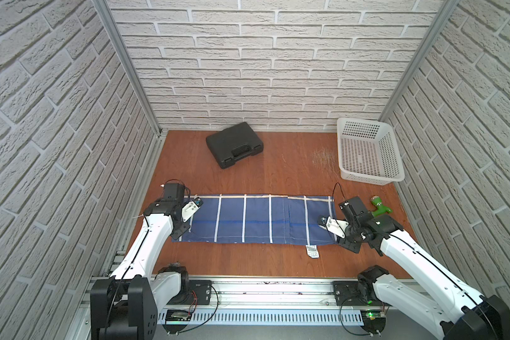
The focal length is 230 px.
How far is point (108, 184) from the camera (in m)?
0.854
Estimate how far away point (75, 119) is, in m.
0.687
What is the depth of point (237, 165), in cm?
108.9
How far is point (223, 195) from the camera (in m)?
0.973
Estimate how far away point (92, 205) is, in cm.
77.4
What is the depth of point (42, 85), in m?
0.576
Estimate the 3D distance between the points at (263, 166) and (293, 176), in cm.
15.3
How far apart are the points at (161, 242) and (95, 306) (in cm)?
15.8
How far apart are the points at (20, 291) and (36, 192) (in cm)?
23.0
